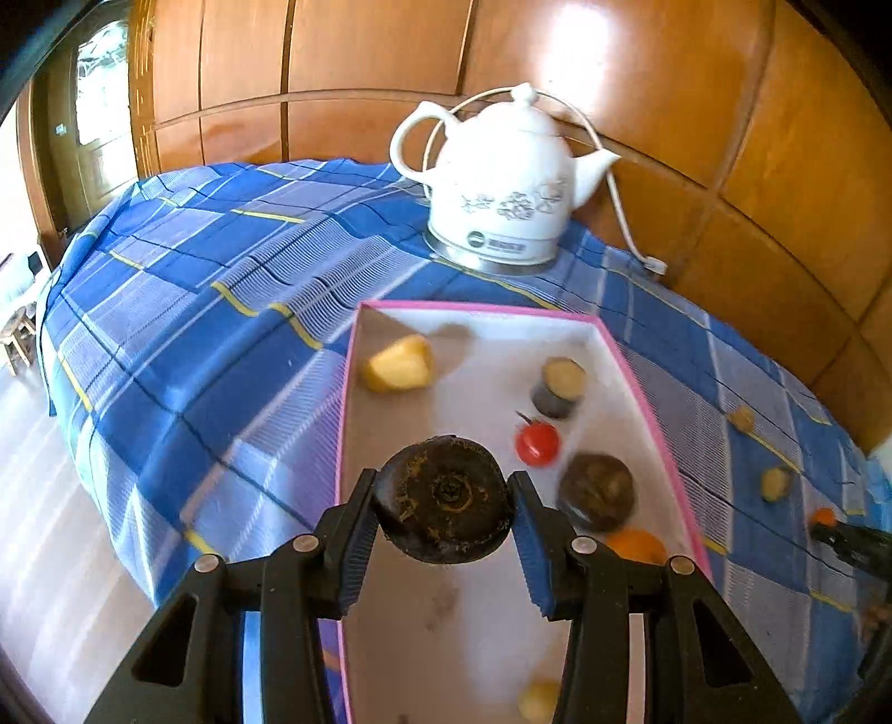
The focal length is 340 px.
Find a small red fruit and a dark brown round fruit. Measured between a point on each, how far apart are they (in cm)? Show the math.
Small red fruit: pixel (537, 443), depth ≈ 18.1 cm
Dark brown round fruit: pixel (444, 506), depth ≈ 9.4 cm
Offset across the image ≈ 5.1 cm
Depth offset = 18.1 - 9.4 = 8.7 cm
Straight-line distance = √(offset across the image² + depth offset²) = √(5.1² + 8.7²) = 10.1 cm
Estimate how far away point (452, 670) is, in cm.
11.7
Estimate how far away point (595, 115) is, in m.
0.311
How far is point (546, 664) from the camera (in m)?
0.121
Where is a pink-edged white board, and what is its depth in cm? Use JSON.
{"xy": [438, 644], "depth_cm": 12.5}
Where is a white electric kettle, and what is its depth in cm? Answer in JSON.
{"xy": [506, 182], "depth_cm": 26.0}
